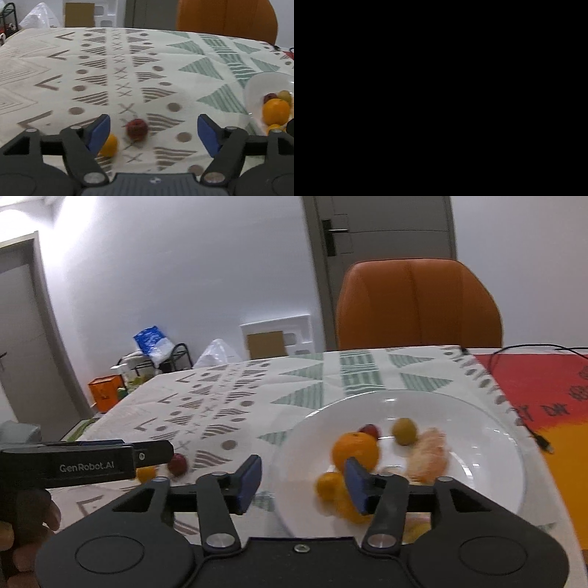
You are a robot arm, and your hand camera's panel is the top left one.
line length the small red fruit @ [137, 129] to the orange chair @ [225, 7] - 71cm
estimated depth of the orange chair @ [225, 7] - 77cm
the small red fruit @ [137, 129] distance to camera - 22cm
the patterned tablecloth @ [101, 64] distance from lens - 34cm
